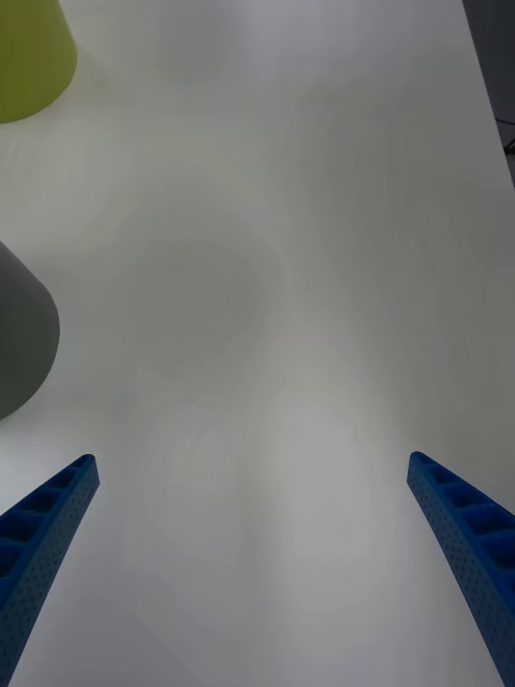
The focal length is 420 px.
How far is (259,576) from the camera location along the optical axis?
0.320m

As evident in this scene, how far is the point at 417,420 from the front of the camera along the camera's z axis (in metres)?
0.350

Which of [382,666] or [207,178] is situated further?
[207,178]

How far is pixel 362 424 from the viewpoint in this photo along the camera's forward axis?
35.0 centimetres

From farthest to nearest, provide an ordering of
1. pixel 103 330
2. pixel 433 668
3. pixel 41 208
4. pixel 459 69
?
pixel 459 69 → pixel 41 208 → pixel 103 330 → pixel 433 668

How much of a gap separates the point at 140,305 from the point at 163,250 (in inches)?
2.30

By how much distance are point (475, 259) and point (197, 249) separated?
0.260 m

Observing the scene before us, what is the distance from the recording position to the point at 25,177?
430mm

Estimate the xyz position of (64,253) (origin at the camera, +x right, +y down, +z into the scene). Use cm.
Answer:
(-18.4, -8.8, 40.4)

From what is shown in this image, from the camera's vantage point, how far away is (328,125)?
0.436 meters

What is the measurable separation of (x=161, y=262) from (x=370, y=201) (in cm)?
21.0

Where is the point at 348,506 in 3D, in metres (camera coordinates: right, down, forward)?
(0.073, 0.127, 0.332)

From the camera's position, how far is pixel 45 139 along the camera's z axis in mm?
443

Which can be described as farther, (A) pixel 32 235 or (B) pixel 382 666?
(A) pixel 32 235

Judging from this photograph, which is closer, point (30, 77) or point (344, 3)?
point (30, 77)

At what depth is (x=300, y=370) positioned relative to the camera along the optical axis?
1.193 feet

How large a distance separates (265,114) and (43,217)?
0.251 m

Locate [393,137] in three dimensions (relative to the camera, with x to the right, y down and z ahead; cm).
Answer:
(14.1, -21.3, 43.0)

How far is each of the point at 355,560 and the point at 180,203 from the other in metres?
0.353

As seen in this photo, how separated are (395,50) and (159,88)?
0.264 metres

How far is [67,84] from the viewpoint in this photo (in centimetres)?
46.0

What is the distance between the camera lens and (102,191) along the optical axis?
0.422 meters

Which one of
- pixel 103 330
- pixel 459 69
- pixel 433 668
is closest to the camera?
pixel 433 668
